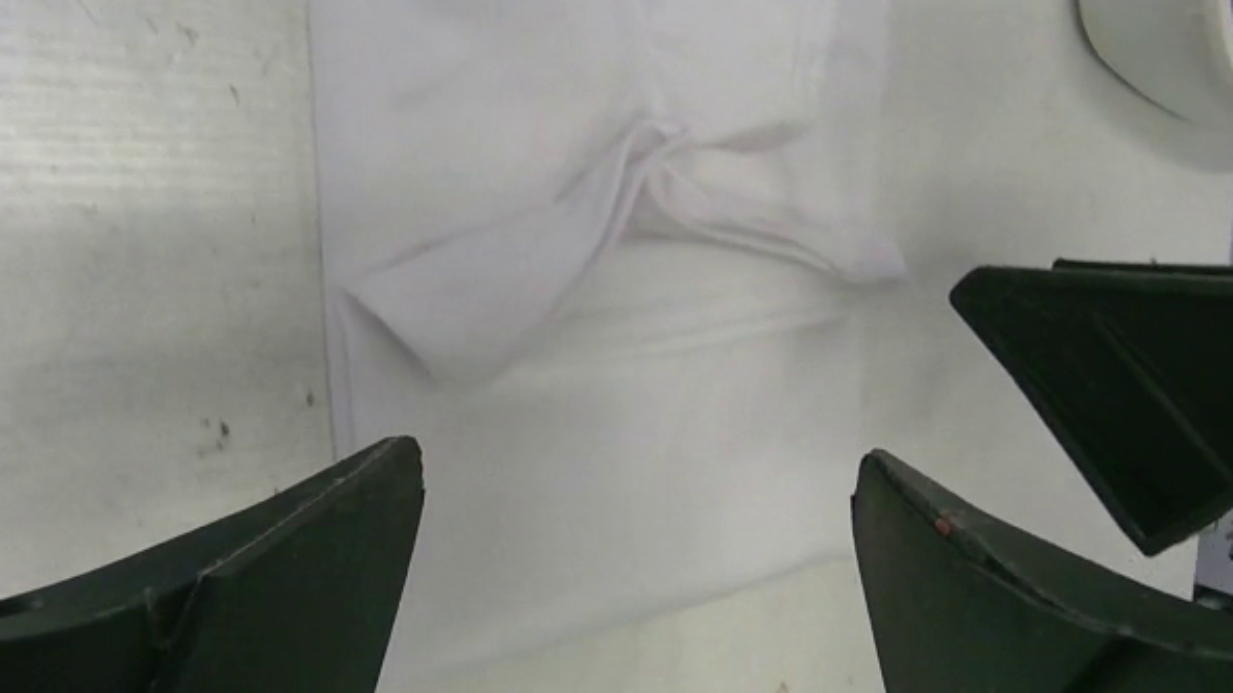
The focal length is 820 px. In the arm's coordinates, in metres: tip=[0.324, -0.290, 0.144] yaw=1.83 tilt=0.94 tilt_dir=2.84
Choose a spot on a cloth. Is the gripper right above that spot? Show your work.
Cloth: at (597, 78)
Spot straight below the gripper: (411, 379)
Gap right in the picture ≈ 0.064 m
Gap up in the picture ≈ 0.097 m
Picture right, in the arm's axes = (cos(yaw), sin(yaw)) = (cos(1.83), sin(1.83)) = (-0.256, 0.967)
Picture up, in the arm's axes = (-sin(yaw), cos(yaw)) = (-0.967, -0.256)
Move = gap right · picture right + gap up · picture up = 0.064 · (-0.256, 0.967) + 0.097 · (-0.967, -0.256) = (-0.110, 0.037) m
New position = tip + move = (0.324, -0.290) + (-0.110, 0.037) = (0.214, -0.253) m
Distance to move = √((-0.110)² + 0.037²) = 0.116 m
Lined up (within 0.02 m)? 0.116 ≥ 0.02, so no
